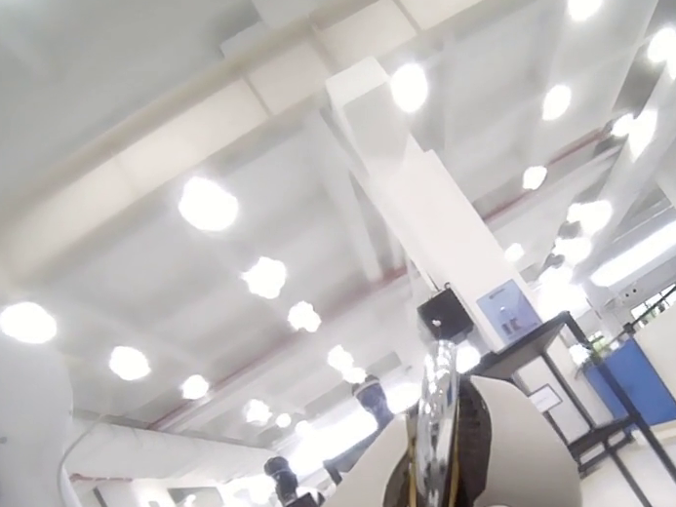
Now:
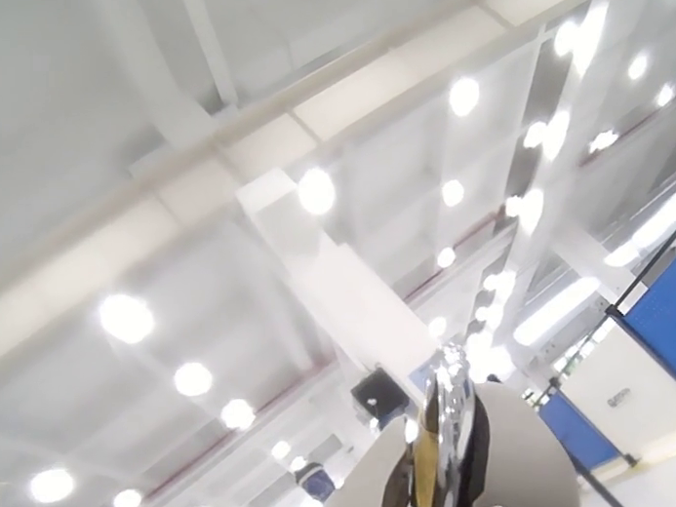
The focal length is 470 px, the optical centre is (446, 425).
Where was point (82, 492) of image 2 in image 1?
[154, 374]
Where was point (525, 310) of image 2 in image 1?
[612, 247]
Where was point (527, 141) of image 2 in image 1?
[648, 53]
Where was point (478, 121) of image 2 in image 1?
[597, 24]
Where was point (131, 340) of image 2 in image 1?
[208, 230]
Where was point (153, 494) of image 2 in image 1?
[218, 385]
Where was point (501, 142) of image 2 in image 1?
[619, 51]
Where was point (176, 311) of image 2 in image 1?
[254, 204]
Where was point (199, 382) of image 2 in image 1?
[272, 279]
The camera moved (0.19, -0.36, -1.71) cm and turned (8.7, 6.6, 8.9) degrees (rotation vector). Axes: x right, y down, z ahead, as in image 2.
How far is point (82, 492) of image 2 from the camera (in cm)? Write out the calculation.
Same point in image 1: (154, 374)
Lens distortion: too large to triangulate
Estimated depth ~ 416.9 cm
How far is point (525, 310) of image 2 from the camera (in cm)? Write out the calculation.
Same point in image 1: (612, 247)
Lens distortion: small
With the camera's turn undone = (612, 247) rotated by (-8.7, -6.6, -8.9) degrees = (526, 311)
Disparity in x = 526 - 525 = 1 px, too small to triangulate
Estimated depth ~ 594.3 cm
